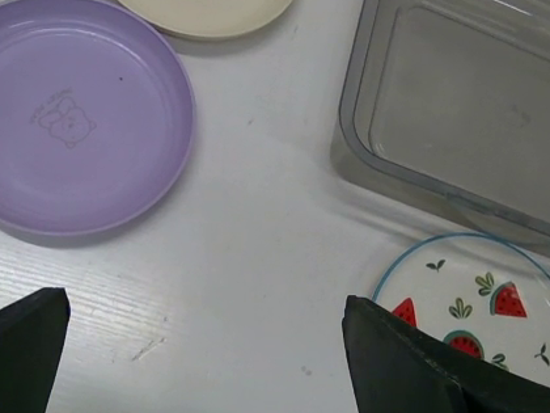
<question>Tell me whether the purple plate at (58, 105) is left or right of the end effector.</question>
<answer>Left</answer>
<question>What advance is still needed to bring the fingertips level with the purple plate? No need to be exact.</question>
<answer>26 cm</answer>
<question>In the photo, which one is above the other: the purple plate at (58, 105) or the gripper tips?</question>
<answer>The purple plate at (58, 105)</answer>
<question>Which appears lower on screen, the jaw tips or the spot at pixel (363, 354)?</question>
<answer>The spot at pixel (363, 354)</answer>
